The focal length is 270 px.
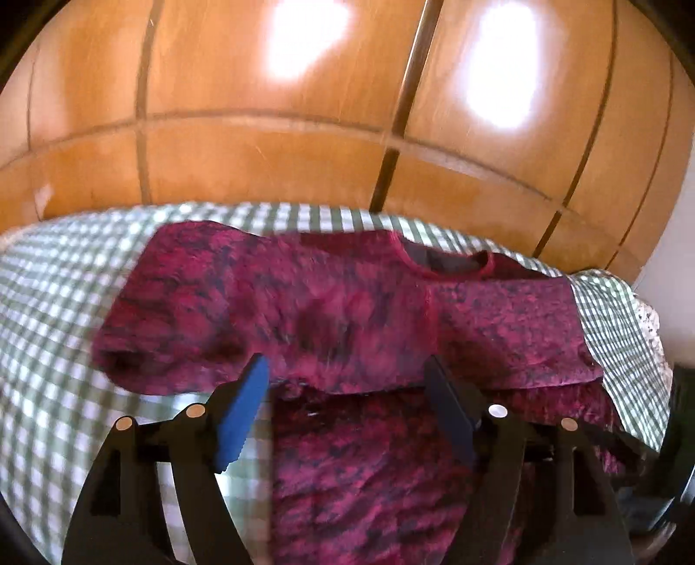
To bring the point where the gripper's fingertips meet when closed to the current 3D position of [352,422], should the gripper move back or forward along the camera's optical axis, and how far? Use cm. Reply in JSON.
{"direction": "forward", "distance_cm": 2.9}

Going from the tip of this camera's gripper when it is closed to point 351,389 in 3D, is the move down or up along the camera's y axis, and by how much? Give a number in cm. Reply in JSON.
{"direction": "down", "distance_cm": 3.5}

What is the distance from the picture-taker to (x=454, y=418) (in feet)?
0.255

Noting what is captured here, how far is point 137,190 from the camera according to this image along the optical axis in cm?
30.7

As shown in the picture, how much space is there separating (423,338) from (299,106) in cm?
31.1

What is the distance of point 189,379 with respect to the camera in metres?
0.151

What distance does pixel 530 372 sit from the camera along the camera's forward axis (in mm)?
210

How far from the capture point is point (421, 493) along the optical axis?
0.129 meters

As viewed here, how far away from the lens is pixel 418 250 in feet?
1.060

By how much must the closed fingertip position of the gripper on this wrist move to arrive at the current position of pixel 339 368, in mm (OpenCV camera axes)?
(-7, 21, 56)

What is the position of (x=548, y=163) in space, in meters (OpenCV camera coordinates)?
(0.344, -0.218, 0.327)

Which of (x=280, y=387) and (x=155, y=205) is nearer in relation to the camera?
(x=280, y=387)

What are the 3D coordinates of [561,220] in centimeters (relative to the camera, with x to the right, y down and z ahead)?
(44.2, -14.5, 41.2)

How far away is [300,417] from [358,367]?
57mm

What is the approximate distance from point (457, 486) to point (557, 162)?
1.631 ft

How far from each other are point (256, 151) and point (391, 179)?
0.654 feet

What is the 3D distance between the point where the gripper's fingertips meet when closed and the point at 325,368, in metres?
0.060

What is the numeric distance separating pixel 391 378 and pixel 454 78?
0.370 m

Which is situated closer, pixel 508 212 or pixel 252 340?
pixel 252 340

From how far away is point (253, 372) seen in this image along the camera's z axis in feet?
0.315

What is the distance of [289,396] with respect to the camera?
16.9 cm

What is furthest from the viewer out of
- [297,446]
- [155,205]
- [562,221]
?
[562,221]

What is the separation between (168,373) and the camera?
14.9 cm

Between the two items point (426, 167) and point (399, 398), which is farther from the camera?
point (426, 167)

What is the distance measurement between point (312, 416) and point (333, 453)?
1.15 inches

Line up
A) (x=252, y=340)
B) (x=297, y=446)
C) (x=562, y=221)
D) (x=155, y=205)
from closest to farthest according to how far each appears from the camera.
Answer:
1. (x=297, y=446)
2. (x=252, y=340)
3. (x=155, y=205)
4. (x=562, y=221)

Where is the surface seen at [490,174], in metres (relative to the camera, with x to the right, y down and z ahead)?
(0.225, -0.184, 0.356)
